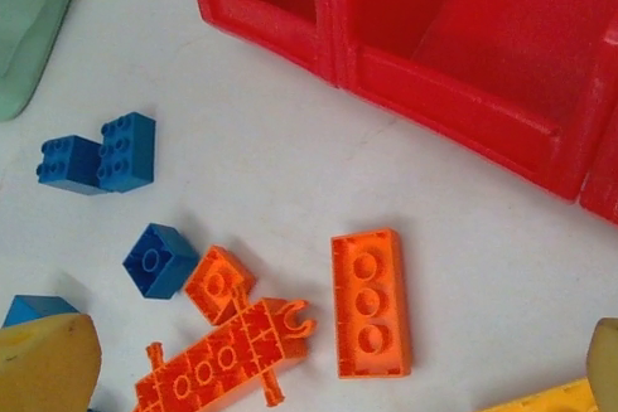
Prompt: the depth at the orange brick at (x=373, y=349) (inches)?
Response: 8.7 inches

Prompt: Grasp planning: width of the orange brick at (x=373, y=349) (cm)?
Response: 3.3 centimeters

